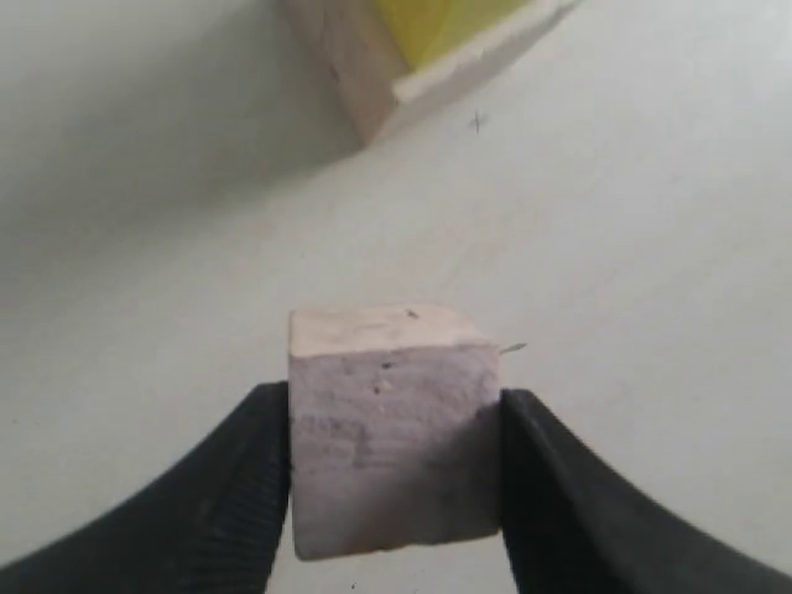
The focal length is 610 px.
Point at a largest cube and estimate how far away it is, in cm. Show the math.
Position in the image: (394, 390)
Opposite edges: (291, 434), (497, 428)
Size in pixels = √((497 − 291)² + (434 − 428)²) = 206 px
True size ≈ 3.7 cm
Depth = focal length × true size ÷ size in pixels = 610 × 3.7 ÷ 206 = 11.0 cm
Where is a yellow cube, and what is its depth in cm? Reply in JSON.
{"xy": [427, 27], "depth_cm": 16.5}
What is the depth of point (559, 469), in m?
0.086
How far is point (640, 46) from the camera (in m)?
0.295
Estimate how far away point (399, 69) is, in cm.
19.3
